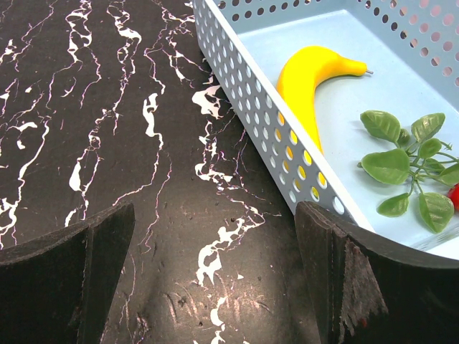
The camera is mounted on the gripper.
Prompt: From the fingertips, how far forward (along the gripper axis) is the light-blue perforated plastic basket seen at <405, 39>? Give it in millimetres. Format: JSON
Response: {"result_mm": 201}

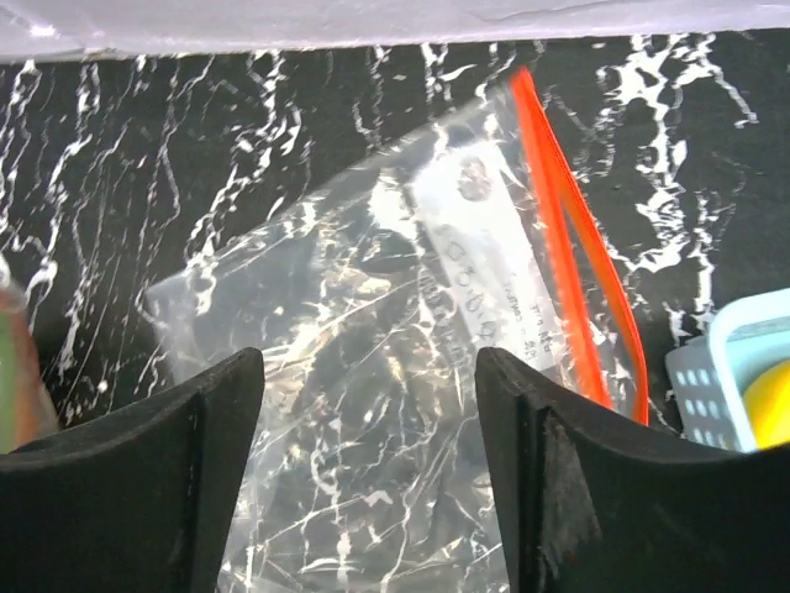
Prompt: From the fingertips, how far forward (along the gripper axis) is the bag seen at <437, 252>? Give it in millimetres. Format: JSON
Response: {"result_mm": 136}

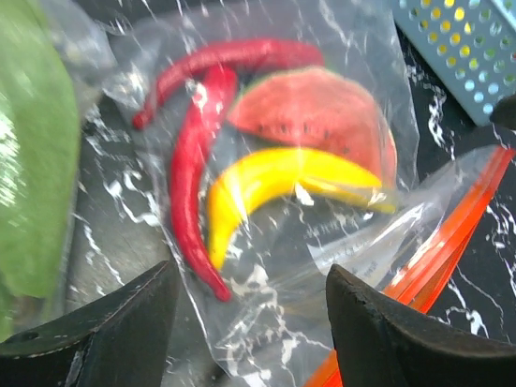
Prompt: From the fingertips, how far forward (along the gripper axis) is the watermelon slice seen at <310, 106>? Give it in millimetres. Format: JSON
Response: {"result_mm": 163}

